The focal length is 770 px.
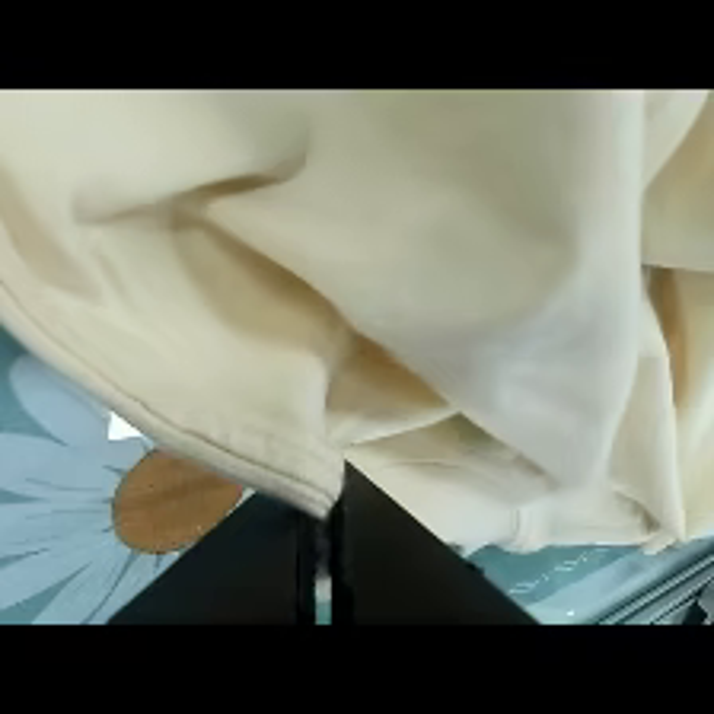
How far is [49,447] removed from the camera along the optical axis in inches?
6.68

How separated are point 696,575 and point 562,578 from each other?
236 millimetres

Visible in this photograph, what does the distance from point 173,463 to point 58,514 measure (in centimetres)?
3.0

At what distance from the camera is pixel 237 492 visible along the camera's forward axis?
0.215 metres

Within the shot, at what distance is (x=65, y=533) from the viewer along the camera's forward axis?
184mm

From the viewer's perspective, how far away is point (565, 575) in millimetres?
399

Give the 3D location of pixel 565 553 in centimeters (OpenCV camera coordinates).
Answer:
(11.7, 9.2, 38.3)

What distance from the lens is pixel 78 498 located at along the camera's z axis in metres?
0.182

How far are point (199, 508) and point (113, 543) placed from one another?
0.025 metres

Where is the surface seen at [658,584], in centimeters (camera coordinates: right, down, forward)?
(22.1, 14.7, 52.1)

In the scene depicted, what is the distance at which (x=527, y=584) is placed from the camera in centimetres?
37.3

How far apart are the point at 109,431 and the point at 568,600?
32.6cm

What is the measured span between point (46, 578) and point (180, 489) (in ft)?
0.126

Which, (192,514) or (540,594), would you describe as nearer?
(192,514)

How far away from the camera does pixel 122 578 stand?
0.666 ft

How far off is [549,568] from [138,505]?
252 millimetres

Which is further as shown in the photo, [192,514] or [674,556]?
[674,556]

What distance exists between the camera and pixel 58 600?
193 mm

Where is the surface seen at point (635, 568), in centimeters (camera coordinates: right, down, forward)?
(18.6, 12.3, 47.0)

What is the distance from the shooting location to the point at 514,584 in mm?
363
